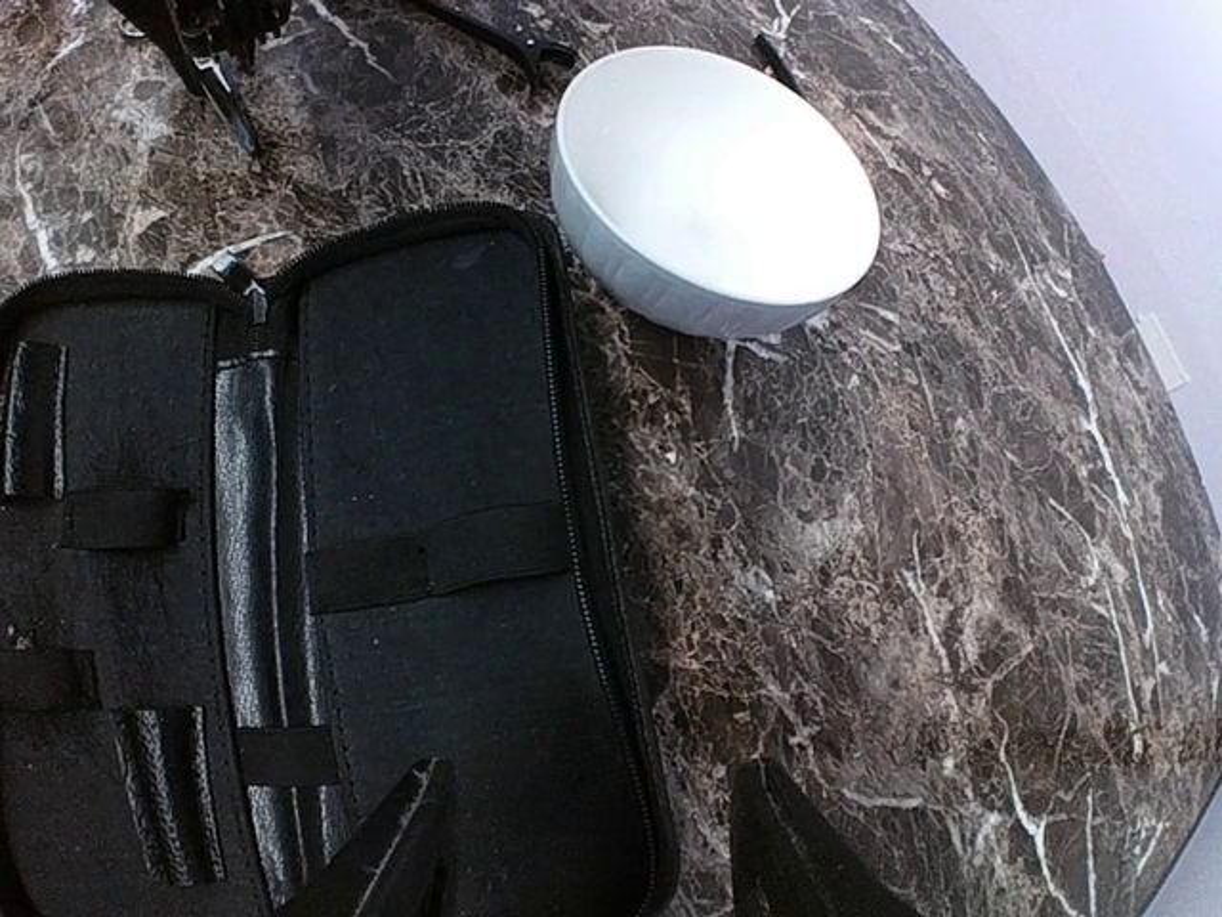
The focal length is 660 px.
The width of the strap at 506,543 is 1.8 cm.
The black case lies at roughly 16.7 cm from the camera.
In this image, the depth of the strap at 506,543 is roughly 17.3 cm.
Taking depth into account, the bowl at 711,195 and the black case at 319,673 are 22.3 cm apart.
